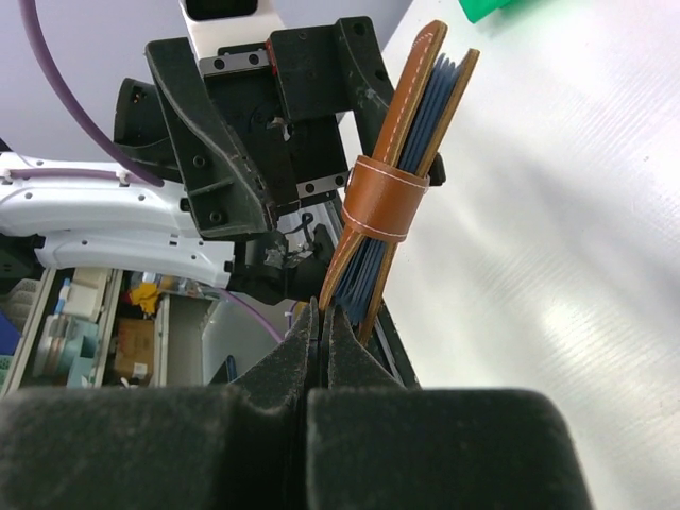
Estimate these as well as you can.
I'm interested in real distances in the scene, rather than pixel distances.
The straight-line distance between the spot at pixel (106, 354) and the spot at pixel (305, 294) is 213.9cm.
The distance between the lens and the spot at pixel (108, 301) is 246.4cm.
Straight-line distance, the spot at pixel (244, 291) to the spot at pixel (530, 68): 38.0cm.
